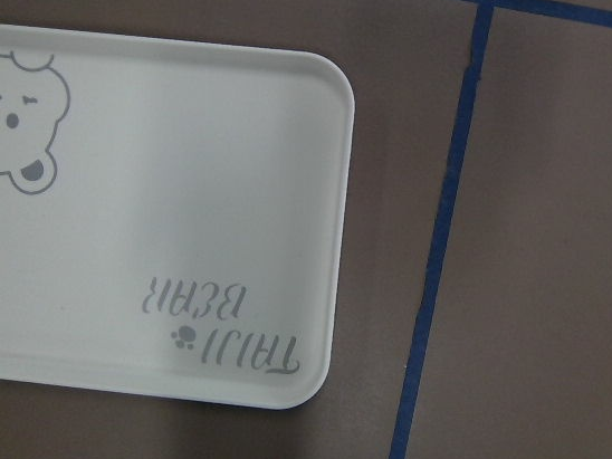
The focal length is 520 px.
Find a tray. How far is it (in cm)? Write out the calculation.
Pixel: (174, 171)
Edge pixels: (147, 393), (179, 42)
Apparent size = sqrt((179 - 147)^2 + (393 - 42)^2) = 352 px
Real size ≈ 22.7 cm
Depth = focal length * real size / apparent size = 520 * 22.7 / 352 = 33.5 cm
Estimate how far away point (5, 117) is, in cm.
33.2
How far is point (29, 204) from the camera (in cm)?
33.4
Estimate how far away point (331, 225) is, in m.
0.331
